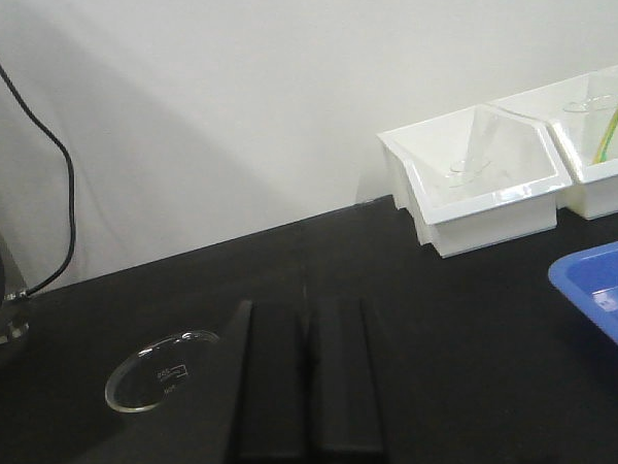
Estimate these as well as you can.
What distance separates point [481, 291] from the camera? Depth: 49.3 cm.
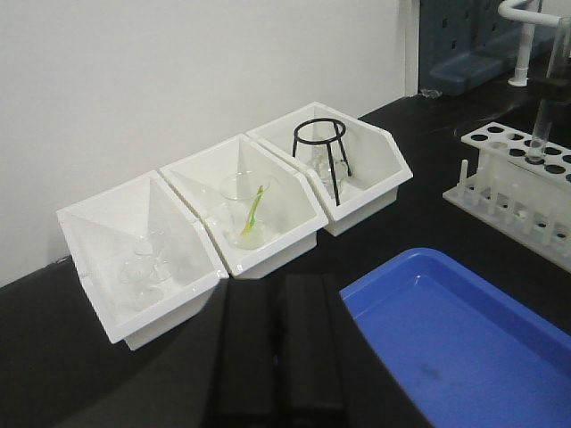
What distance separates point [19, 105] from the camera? Depth: 60.7 cm.
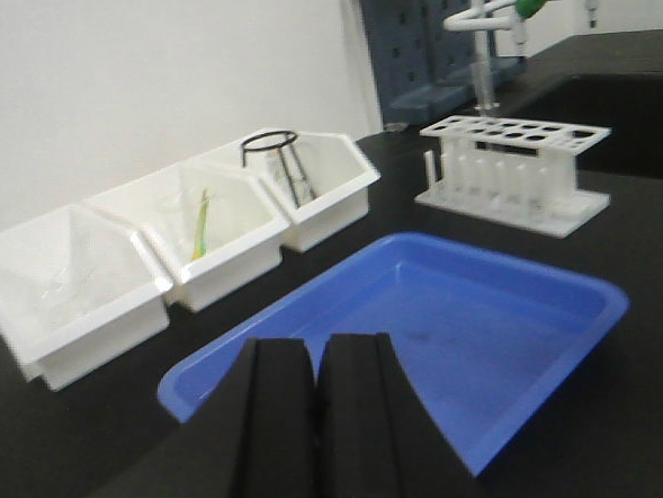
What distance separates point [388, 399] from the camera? Depth: 9.4 cm.
